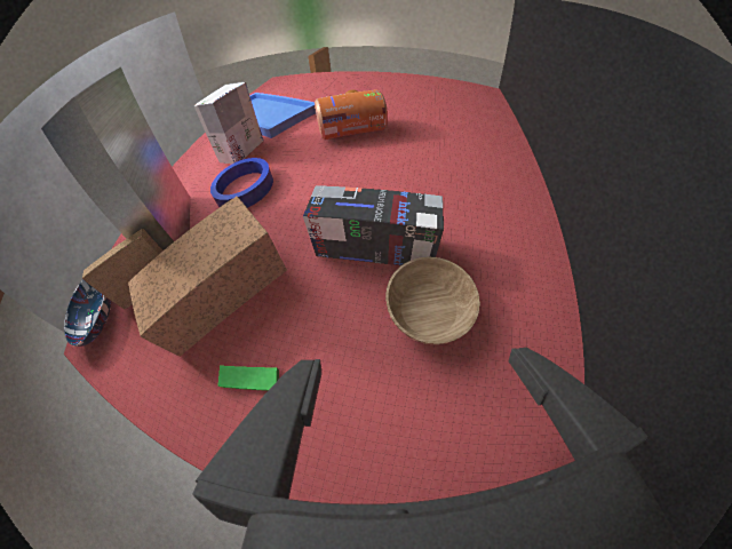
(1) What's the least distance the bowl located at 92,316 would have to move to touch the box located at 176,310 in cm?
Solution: Roughly 9.3 cm.
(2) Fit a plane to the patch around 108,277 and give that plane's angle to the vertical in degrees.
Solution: Roughly 0°.
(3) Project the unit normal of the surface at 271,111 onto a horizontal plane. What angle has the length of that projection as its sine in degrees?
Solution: Roughly 0°.
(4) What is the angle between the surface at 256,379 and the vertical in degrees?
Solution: Roughly 90°.
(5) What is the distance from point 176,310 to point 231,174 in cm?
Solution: Roughly 25.7 cm.
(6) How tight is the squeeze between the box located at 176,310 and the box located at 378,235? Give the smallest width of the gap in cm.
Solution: Roughly 3.5 cm.
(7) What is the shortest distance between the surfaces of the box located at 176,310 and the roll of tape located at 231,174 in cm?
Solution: Roughly 5.5 cm.
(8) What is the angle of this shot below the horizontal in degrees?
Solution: Roughly 59°.
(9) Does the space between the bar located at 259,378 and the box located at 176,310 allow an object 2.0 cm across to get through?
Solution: Yes.
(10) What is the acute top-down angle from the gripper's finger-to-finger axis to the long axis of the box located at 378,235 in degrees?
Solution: Roughly 10°.
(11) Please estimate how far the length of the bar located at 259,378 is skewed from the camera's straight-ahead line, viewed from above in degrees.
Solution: Roughly 89°.
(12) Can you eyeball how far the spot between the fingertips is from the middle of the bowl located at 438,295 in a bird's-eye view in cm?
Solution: Roughly 8.2 cm.
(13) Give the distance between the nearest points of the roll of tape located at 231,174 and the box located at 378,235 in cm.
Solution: Roughly 11.5 cm.
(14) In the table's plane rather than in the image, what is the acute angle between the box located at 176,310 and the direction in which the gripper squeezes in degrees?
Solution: Roughly 42°.
